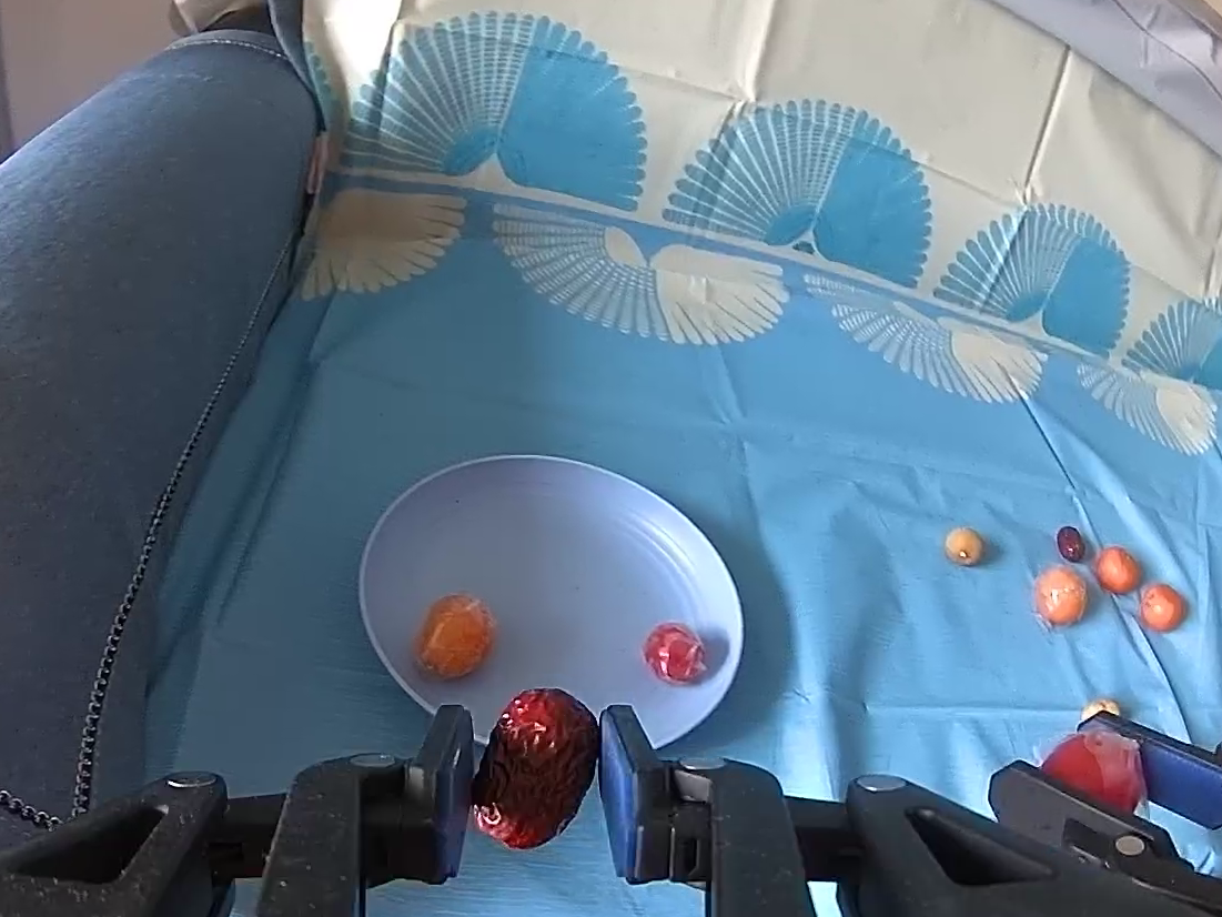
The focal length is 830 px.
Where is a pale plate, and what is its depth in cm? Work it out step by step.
Pixel: (552, 515)
Edges: (358, 589), (741, 604)
Size in pixels = √((741 - 358)² + (604 - 589)²) = 383 px
Real size ≈ 20.0 cm
Depth = focal length × real size / size in pixels = 830 × 20.0 / 383 = 43.3 cm
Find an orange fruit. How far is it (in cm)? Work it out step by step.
Pixel: (455, 635)
Edges: (441, 679), (472, 597)
Size in pixels = √((472 - 441)² + (679 - 597)²) = 88 px
Real size ≈ 4.1 cm
Depth = focal length × real size / size in pixels = 830 × 4.1 / 88 = 38.7 cm
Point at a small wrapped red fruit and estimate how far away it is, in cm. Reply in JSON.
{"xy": [675, 651], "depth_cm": 40.0}
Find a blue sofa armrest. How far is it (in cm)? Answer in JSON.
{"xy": [43, 404], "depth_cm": 29.4}
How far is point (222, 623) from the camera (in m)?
0.377
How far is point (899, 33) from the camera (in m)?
0.604
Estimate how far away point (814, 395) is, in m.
0.621
